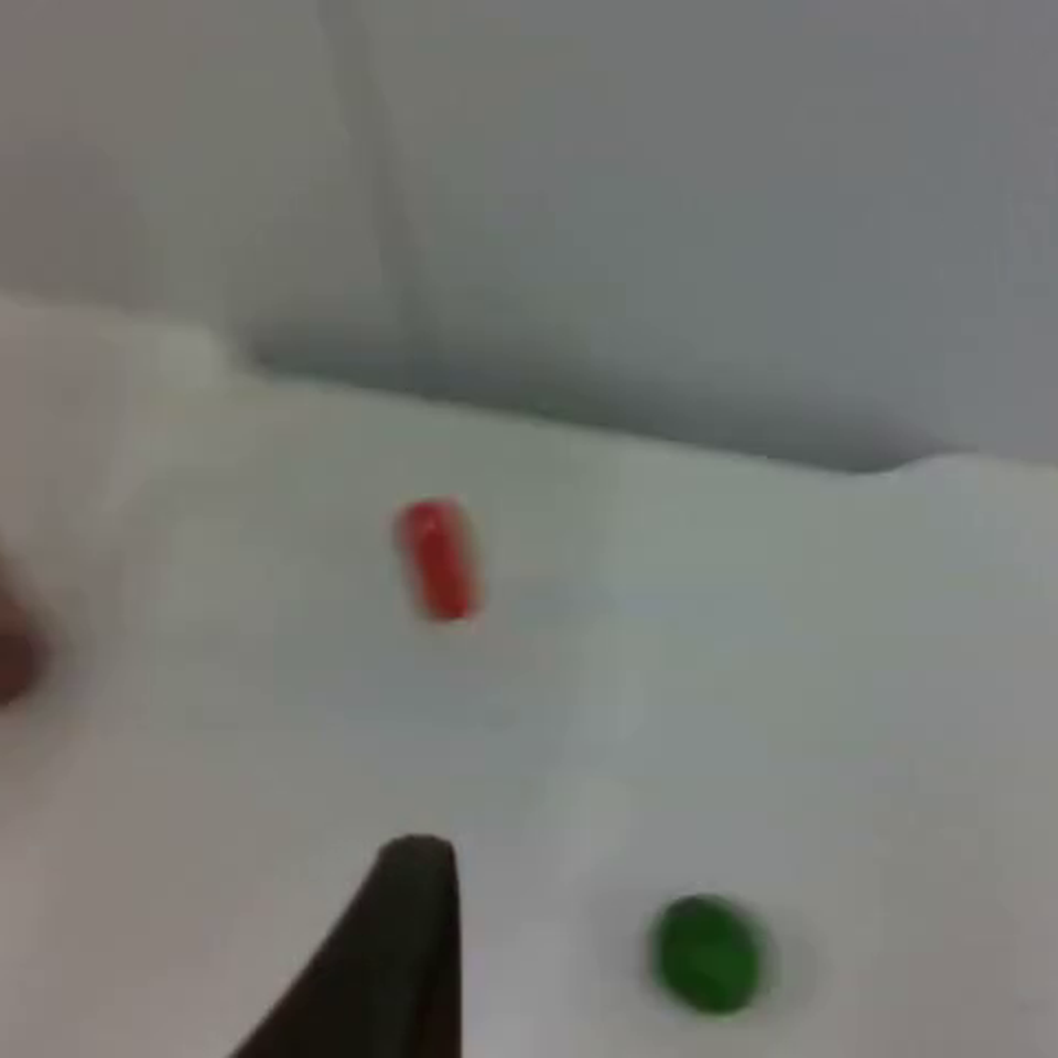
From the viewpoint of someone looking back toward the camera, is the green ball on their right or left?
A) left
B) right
A
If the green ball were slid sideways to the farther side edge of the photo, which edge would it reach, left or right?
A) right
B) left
B
